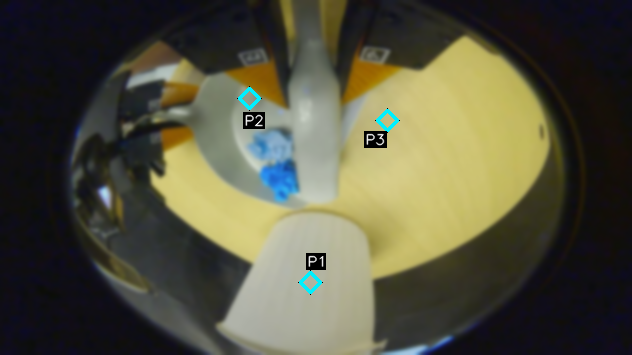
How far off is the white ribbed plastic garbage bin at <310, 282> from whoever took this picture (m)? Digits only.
0.137

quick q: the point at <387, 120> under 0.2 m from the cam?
Yes

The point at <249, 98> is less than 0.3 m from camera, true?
Yes

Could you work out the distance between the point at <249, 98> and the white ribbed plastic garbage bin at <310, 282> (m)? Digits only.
0.248

